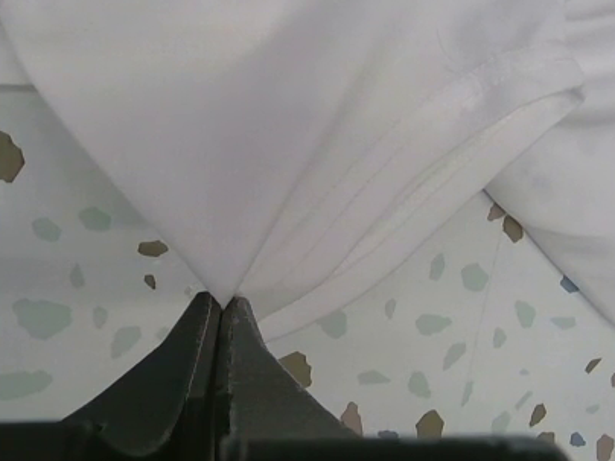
[request] From the camera's viewpoint, is point (509,92) closer in than point (353,333)?
[reply] Yes
[request] Verify: point (223,64) has smaller depth from the camera than point (402,292).
[reply] Yes
[request] For this image, is point (454,145) less than 50 centimeters away from the camera?
[reply] Yes
[request] how far away is point (223,122) from the camera in this shot
Give it in centimetres. Just the number.
[reply] 17.3
[request] Say the depth of point (180,58). Give it in centimetres. Just the number.
[reply] 16.9
[request] Estimate the real-world distance between point (353,333) and point (402,292). Give it in centimetres. Just the number.
[reply] 2.6
[request] Find the real distance, not the image one, between point (223,64) and point (454,145). Give it in centimetres. Just the number.
[reply] 7.7
